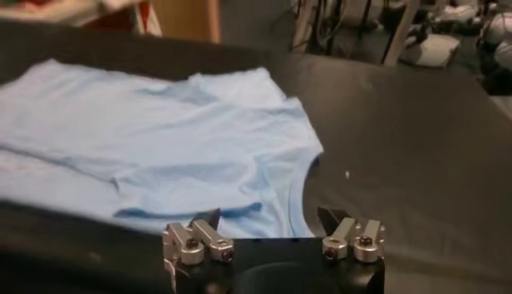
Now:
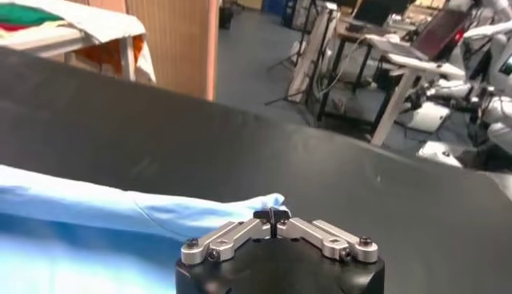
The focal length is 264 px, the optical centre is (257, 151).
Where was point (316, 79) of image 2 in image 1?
[319, 27]
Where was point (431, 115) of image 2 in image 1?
[440, 50]
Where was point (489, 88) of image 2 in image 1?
[491, 5]
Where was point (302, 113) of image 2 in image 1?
hidden
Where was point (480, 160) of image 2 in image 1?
[488, 86]
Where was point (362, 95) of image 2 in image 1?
[369, 40]
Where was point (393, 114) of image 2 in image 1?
[397, 50]
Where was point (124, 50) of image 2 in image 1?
[134, 17]
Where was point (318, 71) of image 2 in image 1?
[321, 19]
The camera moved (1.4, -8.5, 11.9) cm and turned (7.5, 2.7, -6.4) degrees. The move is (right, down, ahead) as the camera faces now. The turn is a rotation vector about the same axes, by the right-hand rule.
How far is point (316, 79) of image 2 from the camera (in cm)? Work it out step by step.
Same point in image 1: (319, 27)
Lens distortion: small
With the camera's turn undone = (319, 27) rotated by (-7.5, -2.7, 6.4) degrees = (314, 74)
Shift in y = 74 - 79 = -5 px, too small to triangulate
Estimated depth ≈ 224.1 cm
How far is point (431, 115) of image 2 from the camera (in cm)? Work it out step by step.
Same point in image 1: (440, 50)
Lens distortion: small
With the camera's turn undone = (440, 50) rotated by (-7.5, -2.7, 6.4) degrees = (424, 109)
Shift in x = 424 - 431 = -7 px, too small to triangulate
Estimated depth ≈ 243.0 cm
